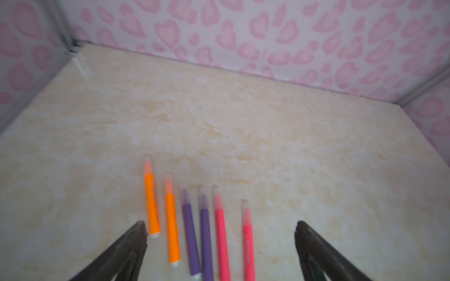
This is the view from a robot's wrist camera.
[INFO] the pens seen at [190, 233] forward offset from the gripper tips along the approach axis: 0.096 metres.
